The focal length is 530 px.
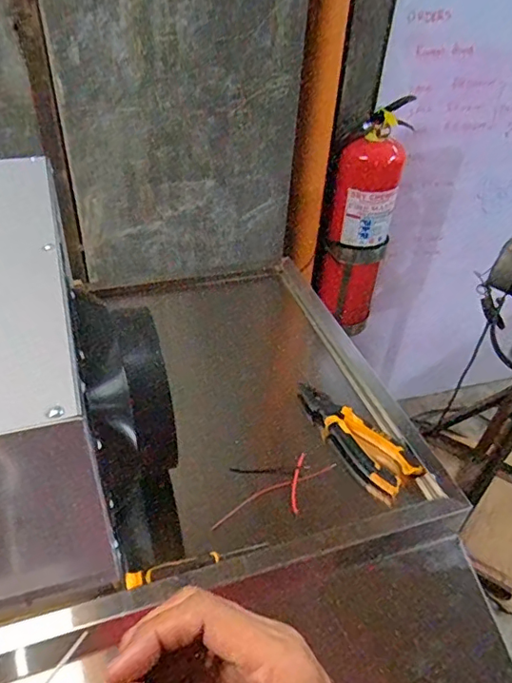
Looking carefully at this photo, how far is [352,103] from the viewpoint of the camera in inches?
51.47

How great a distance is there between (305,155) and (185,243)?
36.0cm

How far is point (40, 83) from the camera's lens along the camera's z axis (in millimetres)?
1052

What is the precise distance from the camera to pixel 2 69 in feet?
3.363

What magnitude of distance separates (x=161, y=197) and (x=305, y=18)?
443mm

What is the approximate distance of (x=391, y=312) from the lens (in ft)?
6.260

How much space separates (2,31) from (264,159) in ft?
1.792

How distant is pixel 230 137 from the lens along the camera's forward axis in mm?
1120

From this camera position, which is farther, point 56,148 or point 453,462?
point 453,462

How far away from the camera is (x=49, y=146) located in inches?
43.92

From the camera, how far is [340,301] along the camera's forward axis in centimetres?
154.9

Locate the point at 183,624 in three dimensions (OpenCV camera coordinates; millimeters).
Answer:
(-33, 128, 241)

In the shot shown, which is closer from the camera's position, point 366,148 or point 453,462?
point 366,148

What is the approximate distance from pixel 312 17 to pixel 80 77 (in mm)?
464

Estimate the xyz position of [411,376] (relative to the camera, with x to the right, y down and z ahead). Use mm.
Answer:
(583, 130, 2003)

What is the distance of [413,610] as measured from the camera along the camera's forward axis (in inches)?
20.56

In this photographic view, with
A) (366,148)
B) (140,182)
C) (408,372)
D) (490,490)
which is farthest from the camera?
(408,372)

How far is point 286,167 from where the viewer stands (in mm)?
1187

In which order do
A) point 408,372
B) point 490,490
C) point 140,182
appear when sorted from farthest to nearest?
point 408,372
point 490,490
point 140,182

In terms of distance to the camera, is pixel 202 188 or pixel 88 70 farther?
pixel 202 188

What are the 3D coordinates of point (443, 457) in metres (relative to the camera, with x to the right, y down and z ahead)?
(0.674, 0.415, 1.919)

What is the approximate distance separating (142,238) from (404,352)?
118.3cm

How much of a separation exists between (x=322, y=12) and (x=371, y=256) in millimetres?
624
